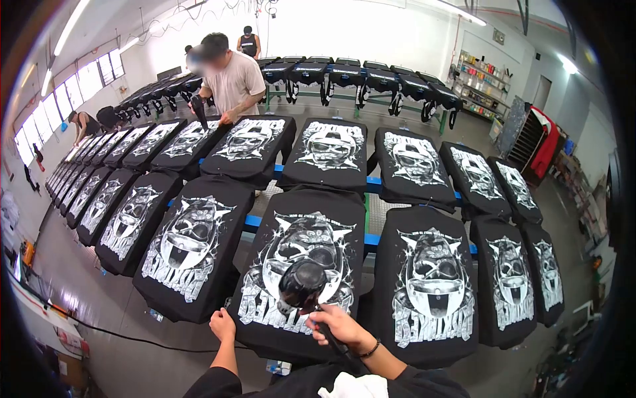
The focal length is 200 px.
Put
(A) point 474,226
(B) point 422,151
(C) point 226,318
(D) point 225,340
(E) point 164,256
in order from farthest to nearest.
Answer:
(B) point 422,151, (A) point 474,226, (E) point 164,256, (C) point 226,318, (D) point 225,340

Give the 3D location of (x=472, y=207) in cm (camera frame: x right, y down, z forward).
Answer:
(84.6, 4.3, 82.9)

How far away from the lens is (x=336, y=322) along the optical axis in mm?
320

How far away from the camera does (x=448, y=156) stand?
1.170 m

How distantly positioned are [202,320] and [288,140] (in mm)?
1169

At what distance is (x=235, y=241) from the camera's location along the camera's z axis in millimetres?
785

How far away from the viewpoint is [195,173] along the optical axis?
1.029 meters

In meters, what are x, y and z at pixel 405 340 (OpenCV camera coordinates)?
(0.297, 0.447, 0.480)

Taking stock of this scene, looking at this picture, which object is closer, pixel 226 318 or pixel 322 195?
pixel 226 318

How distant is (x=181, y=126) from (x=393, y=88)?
254.7 centimetres

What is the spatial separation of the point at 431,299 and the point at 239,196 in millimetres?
900

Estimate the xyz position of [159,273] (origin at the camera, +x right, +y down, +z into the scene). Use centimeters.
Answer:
(-62.0, 30.1, 61.3)

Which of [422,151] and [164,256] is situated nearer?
[164,256]

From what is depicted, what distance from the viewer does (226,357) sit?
0.377 m

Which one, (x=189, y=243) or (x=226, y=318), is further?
(x=189, y=243)

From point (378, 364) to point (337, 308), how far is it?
6.14 inches

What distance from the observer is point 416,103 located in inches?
95.94

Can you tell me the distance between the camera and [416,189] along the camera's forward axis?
0.919 meters

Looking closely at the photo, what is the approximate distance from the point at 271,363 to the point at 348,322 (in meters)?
0.358

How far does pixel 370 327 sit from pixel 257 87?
4.937 ft

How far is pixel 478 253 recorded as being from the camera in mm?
700

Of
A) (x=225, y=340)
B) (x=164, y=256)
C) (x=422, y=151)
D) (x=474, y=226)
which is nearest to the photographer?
(x=225, y=340)

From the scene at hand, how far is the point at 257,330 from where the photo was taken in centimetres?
52.9
